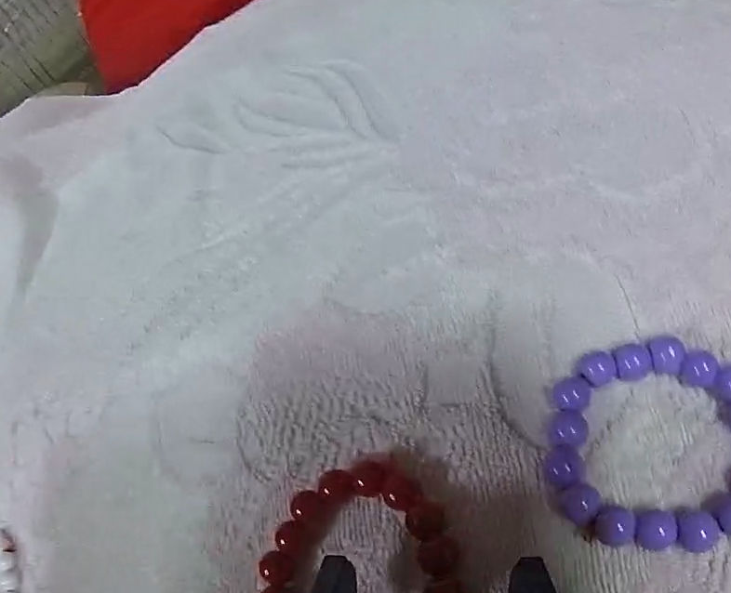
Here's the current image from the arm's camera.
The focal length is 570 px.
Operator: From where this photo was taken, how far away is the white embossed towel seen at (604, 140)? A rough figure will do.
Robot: 7 in, roughly.
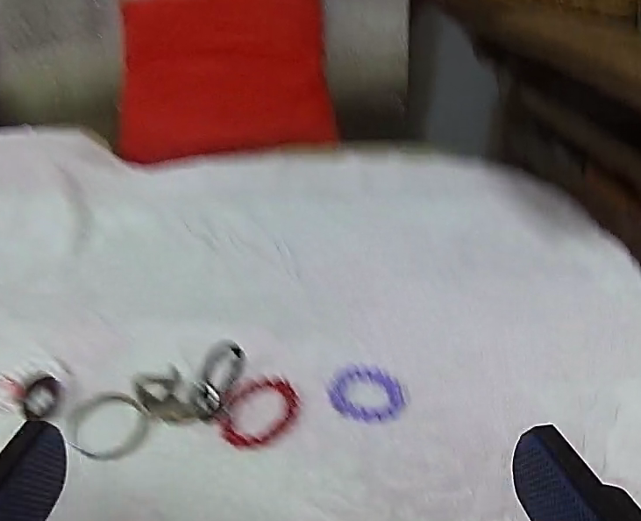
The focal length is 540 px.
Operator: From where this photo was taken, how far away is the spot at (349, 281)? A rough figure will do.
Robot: 21 in, roughly.
